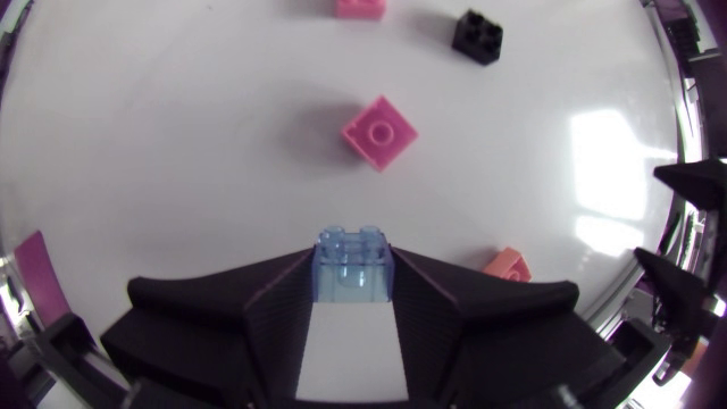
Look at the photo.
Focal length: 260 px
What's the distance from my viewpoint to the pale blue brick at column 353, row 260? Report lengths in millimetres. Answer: ~97 millimetres
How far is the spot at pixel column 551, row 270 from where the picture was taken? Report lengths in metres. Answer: ~0.190 metres
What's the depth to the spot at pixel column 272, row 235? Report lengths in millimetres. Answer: ~159 millimetres
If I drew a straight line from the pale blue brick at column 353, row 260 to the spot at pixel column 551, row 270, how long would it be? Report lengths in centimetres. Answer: ~22.6 centimetres
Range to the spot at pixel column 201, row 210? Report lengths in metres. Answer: ~0.153 metres
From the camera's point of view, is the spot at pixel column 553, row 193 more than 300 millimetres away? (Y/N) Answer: N
